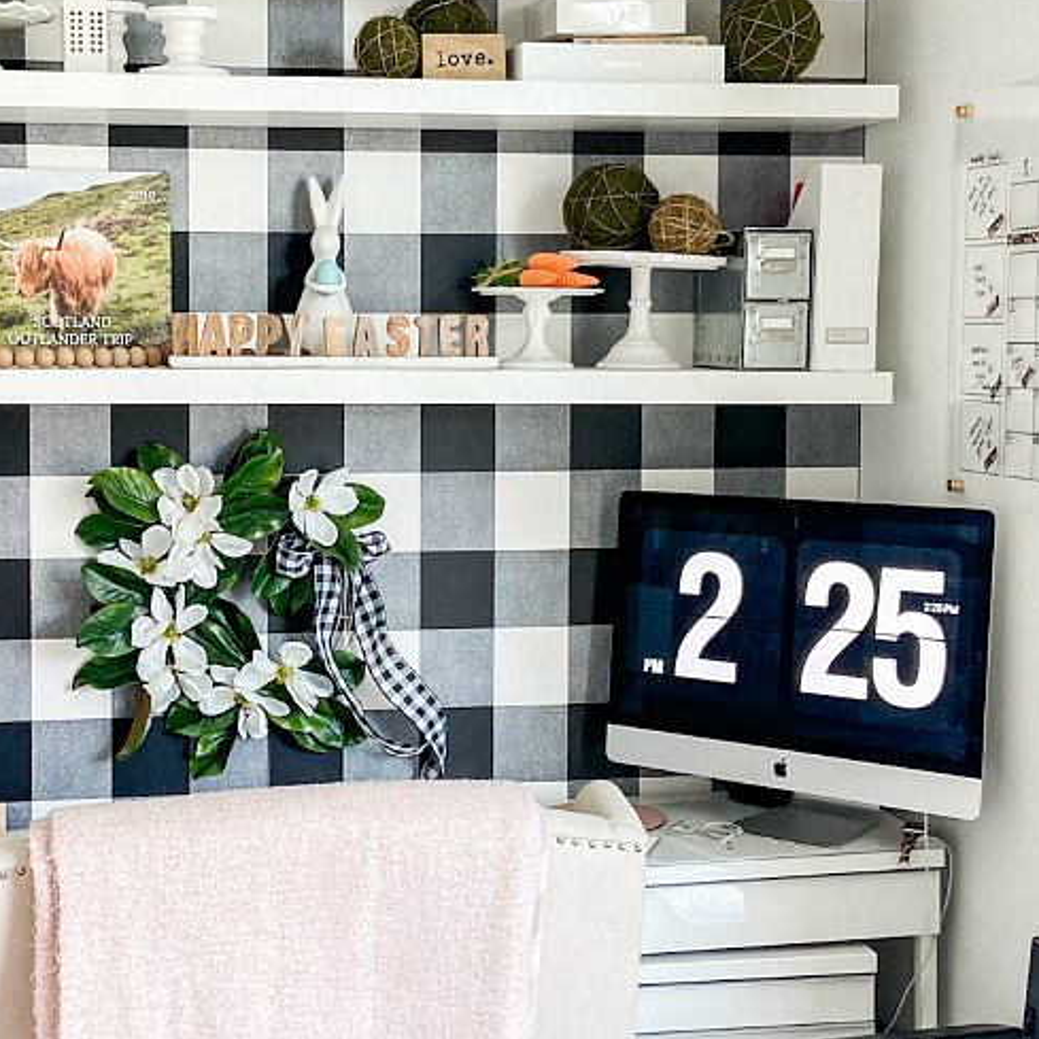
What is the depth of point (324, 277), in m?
2.859
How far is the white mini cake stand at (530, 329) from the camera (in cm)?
291.0
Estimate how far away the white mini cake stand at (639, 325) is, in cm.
293.2
